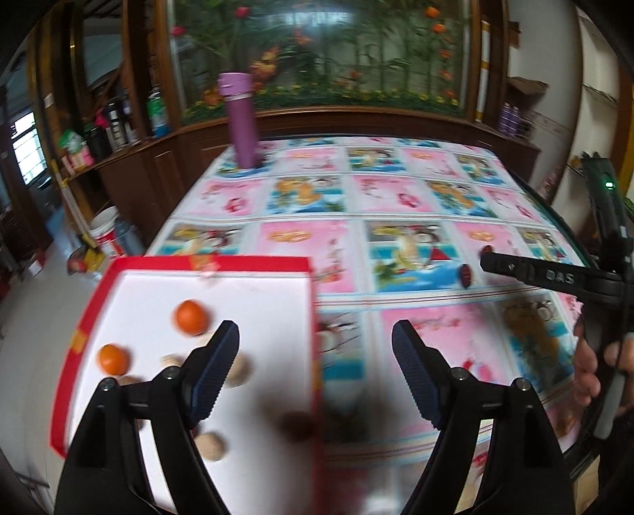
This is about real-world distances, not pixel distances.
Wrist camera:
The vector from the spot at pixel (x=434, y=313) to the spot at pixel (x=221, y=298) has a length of 215 mm.
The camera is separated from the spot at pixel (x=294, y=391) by 169 mm.
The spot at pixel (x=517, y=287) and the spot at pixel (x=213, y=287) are 365 mm apart.
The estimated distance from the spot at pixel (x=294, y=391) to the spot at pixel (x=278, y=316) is 74 mm.
